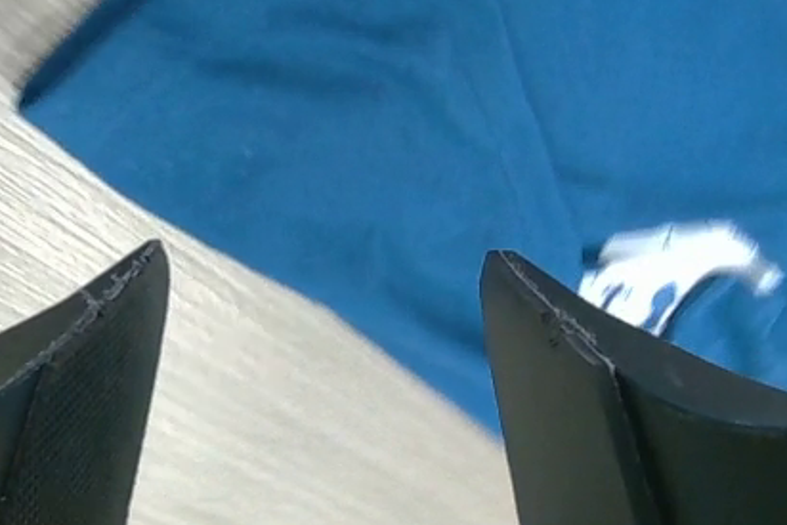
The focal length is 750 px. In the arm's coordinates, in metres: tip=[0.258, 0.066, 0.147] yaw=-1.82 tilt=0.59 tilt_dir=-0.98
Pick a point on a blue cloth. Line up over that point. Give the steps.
Blue cloth: pixel (474, 8)
Going straight down, the gripper lands at: (179, 66)
Error right in the picture ≈ 0.118 m
Error up in the picture ≈ 0.008 m
Picture right, in the arm's axes = (cos(yaw), sin(yaw)) = (cos(-1.82), sin(-1.82)) = (-0.247, -0.969)
Picture up, in the arm's axes = (-sin(yaw), cos(yaw)) = (0.969, -0.247)
Move = error right × picture right + error up × picture up = 0.118 × (-0.247, -0.969) + 0.008 × (0.969, -0.247) = (-0.021, -0.116) m
New position = tip + move = (0.258, 0.066) + (-0.021, -0.116) = (0.237, -0.050) m
Distance to move = √((-0.021)² + (-0.116)²) = 0.118 m
Lined up before the move (within 0.02 m)? 0.118 ≥ 0.02, so no
